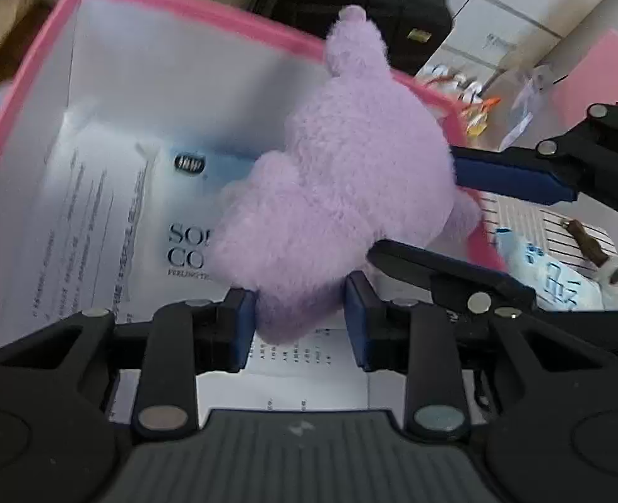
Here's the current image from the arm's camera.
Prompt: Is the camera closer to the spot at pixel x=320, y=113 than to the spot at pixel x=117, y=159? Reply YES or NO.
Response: YES

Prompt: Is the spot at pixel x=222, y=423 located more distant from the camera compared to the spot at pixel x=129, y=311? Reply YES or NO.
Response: NO

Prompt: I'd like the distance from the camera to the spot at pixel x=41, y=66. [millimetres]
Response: Around 142 mm

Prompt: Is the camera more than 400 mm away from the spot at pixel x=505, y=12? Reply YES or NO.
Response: YES

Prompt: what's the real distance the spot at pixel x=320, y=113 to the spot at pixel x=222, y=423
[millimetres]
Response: Around 107 mm

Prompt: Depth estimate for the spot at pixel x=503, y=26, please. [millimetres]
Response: Around 1010 mm

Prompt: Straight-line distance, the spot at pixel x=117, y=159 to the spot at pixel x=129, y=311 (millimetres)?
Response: Around 85 mm

